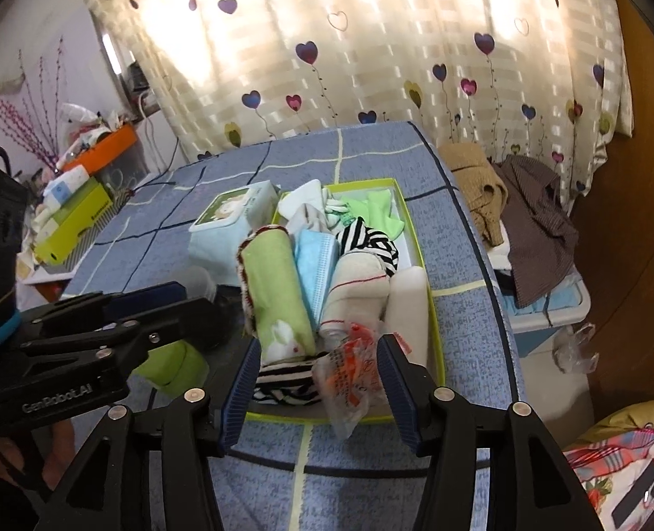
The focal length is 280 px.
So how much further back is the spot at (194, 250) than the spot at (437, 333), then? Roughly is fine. 4 inches
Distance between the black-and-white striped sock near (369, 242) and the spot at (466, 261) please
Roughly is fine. 4 inches
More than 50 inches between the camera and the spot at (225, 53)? No
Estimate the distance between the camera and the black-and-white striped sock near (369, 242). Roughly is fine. 10 inches
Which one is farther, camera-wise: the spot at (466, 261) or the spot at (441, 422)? The spot at (466, 261)
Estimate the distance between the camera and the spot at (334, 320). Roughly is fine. 8 inches
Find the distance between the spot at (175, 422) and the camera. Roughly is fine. 2 inches
